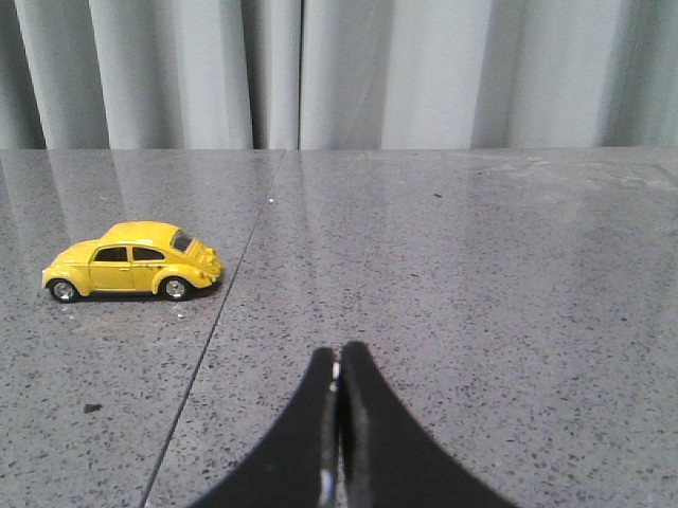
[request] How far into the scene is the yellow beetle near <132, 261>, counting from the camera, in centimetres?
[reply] 31.9 centimetres
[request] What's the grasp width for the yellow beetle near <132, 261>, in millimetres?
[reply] 48 millimetres
